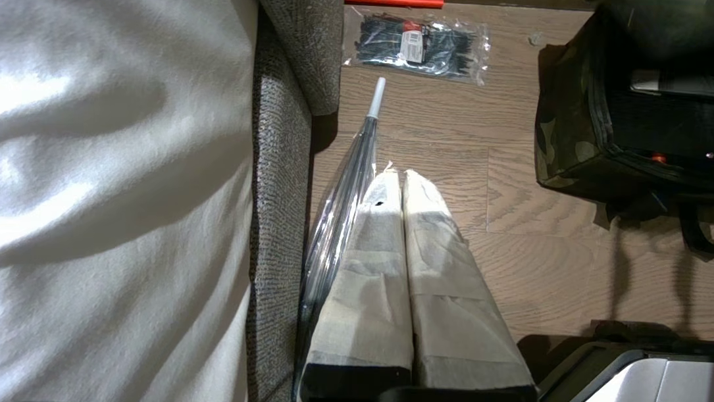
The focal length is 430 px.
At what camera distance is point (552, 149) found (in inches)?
24.19

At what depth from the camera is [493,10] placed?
0.698 m

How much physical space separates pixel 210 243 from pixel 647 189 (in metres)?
0.550

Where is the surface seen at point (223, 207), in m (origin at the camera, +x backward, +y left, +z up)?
(-0.254, 0.080, -0.004)

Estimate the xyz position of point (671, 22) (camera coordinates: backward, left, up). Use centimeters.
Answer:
(-49.3, -36.7, 20.9)

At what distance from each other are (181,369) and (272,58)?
251mm

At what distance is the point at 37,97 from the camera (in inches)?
4.76

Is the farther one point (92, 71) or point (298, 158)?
point (298, 158)

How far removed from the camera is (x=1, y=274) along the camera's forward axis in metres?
0.113

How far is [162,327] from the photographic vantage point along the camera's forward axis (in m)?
0.184

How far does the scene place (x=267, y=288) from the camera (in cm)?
35.5

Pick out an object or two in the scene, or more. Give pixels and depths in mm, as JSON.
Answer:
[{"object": "bag", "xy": [569, 135], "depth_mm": 564}]

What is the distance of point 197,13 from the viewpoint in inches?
8.48

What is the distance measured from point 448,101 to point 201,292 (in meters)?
0.556

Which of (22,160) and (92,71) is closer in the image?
(22,160)

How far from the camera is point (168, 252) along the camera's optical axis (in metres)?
0.192

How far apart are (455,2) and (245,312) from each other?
61.8 centimetres

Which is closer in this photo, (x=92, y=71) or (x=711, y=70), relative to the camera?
(x=92, y=71)
